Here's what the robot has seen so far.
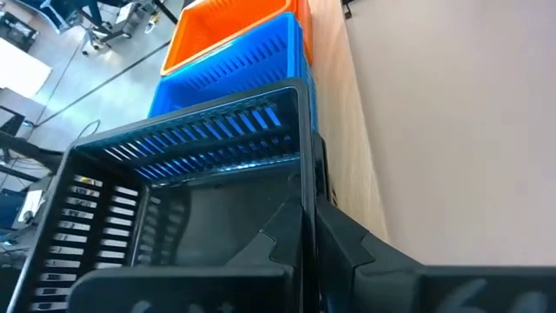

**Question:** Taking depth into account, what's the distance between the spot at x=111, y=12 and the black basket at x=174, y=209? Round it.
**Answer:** The estimated distance from the black basket at x=174, y=209 to the spot at x=111, y=12 is 4.37 m.

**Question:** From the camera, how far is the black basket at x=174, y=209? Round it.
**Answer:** Measured from the camera, the black basket at x=174, y=209 is 0.20 m away.

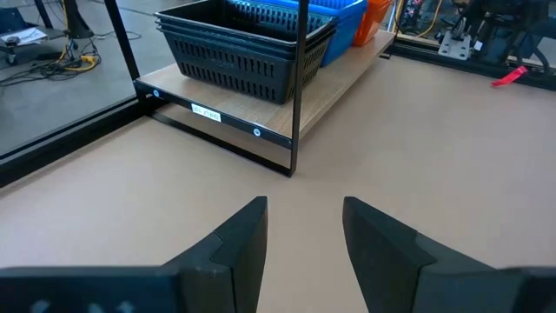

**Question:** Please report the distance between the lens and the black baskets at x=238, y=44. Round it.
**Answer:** Looking through the camera, the black baskets at x=238, y=44 are about 0.26 m away.

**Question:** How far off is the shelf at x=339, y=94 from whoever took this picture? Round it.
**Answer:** The camera depth at the shelf at x=339, y=94 is 0.33 m.

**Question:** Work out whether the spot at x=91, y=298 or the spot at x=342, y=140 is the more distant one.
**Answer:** Between the spot at x=91, y=298 and the spot at x=342, y=140, the object deeper in the scene is the spot at x=342, y=140.

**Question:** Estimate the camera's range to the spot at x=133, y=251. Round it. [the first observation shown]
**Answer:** The camera sees the spot at x=133, y=251 at a depth of 0.20 m.

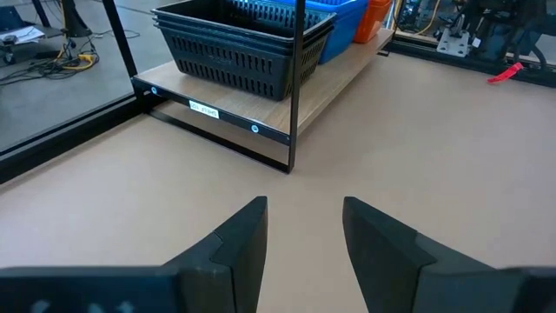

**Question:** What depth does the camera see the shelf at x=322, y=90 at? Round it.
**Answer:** The camera sees the shelf at x=322, y=90 at a depth of 0.32 m.

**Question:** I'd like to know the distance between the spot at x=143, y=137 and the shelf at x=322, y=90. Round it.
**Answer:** Measured in 3D, the distance from the spot at x=143, y=137 to the shelf at x=322, y=90 is 0.20 m.

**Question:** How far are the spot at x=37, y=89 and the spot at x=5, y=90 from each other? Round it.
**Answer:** Going straight from the spot at x=37, y=89 to the spot at x=5, y=90 covers 0.19 m.

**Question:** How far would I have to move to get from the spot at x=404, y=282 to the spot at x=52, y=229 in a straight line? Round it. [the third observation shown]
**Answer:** The segment joining the spot at x=404, y=282 and the spot at x=52, y=229 has a length of 0.25 m.

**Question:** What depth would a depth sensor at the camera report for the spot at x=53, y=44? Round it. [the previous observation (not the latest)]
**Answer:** The distance from the camera to the spot at x=53, y=44 comes out to 2.67 m.

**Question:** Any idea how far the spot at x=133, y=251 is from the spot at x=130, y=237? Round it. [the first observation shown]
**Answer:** distance from the spot at x=133, y=251 to the spot at x=130, y=237 is roughly 0.01 m

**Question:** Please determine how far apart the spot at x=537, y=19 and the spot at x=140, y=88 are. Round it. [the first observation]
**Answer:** The straight-line distance between the spot at x=537, y=19 and the spot at x=140, y=88 is 2.96 m.

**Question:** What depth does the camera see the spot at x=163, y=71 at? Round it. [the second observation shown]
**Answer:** The spot at x=163, y=71 has a depth from the camera of 0.33 m.

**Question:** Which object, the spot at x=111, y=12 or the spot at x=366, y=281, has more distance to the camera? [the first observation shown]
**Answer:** Between the spot at x=366, y=281 and the spot at x=111, y=12, the one that lies farther from the camera is the spot at x=111, y=12.

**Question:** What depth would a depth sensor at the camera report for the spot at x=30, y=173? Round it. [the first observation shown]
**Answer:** From where the picture was taken, the spot at x=30, y=173 is about 2.83 m away.

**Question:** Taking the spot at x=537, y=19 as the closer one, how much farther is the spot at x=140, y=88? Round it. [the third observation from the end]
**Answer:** The distance from the camera to the spot at x=140, y=88 exceeds that to the spot at x=537, y=19 by 2.47 m.

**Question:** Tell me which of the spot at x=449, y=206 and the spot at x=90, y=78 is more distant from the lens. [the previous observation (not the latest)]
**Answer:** Depth comparison of the spot at x=449, y=206 and the spot at x=90, y=78: the farther is the spot at x=90, y=78.

